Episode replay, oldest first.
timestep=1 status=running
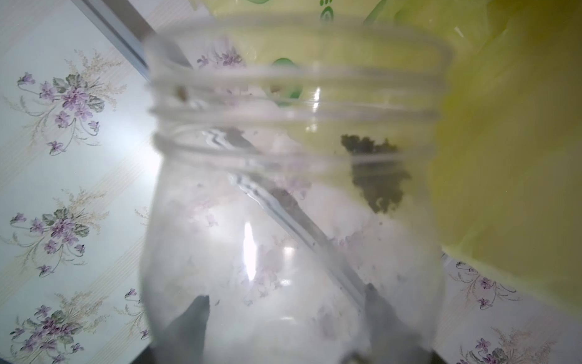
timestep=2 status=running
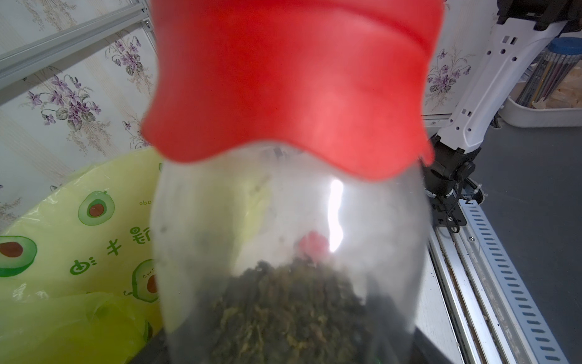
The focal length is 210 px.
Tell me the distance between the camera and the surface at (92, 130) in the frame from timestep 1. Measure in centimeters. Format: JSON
{"answer_cm": 35.4}

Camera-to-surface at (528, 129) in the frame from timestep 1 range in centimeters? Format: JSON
{"answer_cm": 10.9}

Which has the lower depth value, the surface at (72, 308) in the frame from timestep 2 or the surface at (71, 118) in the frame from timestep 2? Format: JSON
{"answer": "surface at (72, 308) in the frame from timestep 2"}

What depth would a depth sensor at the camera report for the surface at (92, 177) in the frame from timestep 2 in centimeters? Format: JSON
{"answer_cm": 26.4}

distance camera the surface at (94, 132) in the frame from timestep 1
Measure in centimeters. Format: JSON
{"answer_cm": 35.6}

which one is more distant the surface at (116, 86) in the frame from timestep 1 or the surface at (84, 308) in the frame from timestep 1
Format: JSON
{"answer": "surface at (84, 308) in the frame from timestep 1"}

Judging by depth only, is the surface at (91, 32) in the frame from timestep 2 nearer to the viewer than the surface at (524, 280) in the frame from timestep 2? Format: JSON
{"answer": false}

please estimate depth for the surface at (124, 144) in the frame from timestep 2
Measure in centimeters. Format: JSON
{"answer_cm": 56.9}

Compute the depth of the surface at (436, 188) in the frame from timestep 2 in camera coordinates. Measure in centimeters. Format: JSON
{"answer_cm": 48.0}

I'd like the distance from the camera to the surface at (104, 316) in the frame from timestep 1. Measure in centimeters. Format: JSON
{"answer_cm": 42.8}

